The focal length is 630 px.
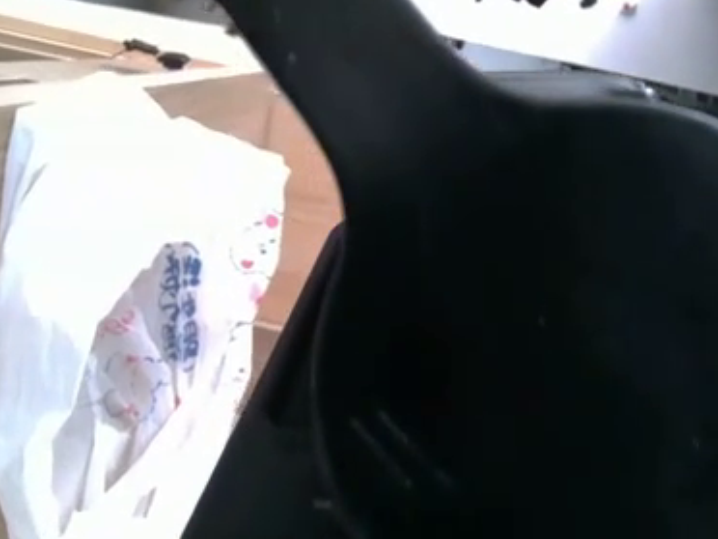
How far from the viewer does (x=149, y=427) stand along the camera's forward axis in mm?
504

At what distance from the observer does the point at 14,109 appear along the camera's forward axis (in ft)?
0.975

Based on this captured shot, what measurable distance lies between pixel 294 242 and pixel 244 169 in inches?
17.54

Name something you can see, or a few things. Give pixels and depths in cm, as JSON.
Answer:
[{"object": "bag", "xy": [132, 366], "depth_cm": 47.5}]

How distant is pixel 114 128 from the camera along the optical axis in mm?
335

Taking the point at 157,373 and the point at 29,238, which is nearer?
the point at 29,238

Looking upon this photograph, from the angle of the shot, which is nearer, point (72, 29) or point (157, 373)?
point (157, 373)

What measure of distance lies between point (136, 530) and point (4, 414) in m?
0.124

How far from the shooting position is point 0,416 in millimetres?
290

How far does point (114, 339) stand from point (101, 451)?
8.7cm

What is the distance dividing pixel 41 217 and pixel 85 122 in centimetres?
5.3

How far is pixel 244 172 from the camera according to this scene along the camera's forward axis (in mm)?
374

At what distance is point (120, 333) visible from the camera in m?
0.447

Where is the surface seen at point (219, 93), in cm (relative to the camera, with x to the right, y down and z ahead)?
(-12.7, -16.2, 59.2)

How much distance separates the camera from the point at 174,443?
44.7cm

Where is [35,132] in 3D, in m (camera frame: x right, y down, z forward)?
(-0.151, -0.065, 0.310)

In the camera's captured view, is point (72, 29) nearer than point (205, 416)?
No

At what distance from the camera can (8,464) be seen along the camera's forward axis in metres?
0.287
